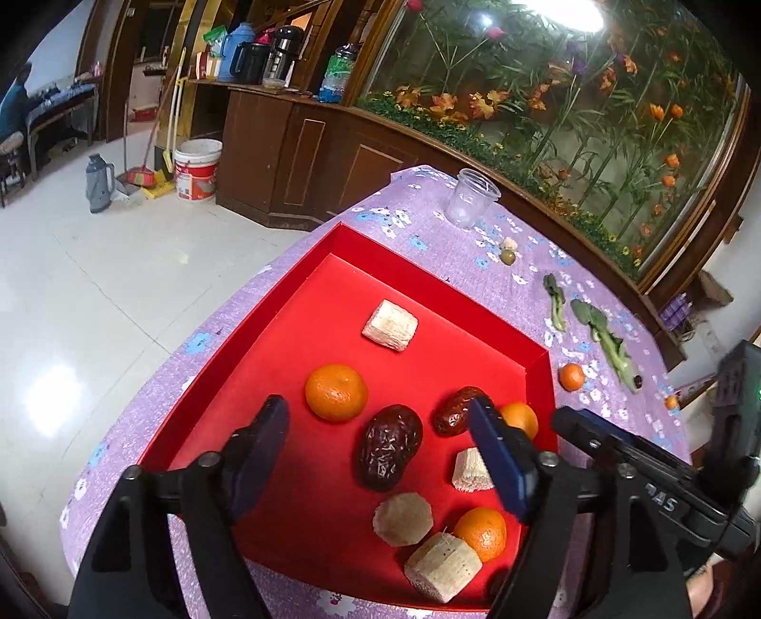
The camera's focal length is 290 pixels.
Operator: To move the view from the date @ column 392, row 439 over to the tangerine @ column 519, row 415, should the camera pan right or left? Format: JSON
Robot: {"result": "right"}
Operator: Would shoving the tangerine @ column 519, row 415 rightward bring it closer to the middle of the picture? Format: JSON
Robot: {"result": "no"}
